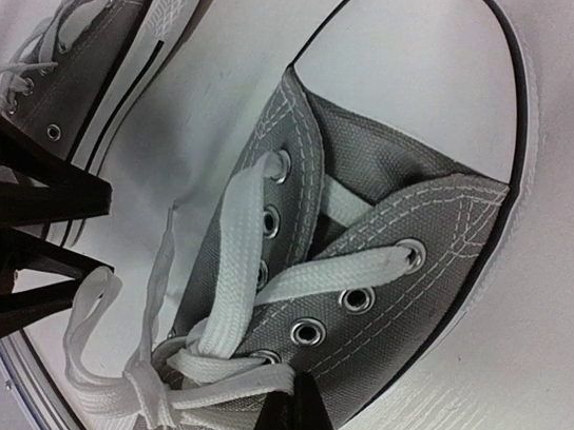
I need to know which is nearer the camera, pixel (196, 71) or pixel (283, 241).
Pixel (283, 241).
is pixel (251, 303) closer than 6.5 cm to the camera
No.
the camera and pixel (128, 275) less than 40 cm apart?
Yes.
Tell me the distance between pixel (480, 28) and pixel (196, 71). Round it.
13 cm.
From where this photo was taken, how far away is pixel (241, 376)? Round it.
9 cm.
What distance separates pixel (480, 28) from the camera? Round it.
7 cm.
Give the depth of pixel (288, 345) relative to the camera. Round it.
10 cm.
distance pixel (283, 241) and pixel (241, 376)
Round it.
4 cm.
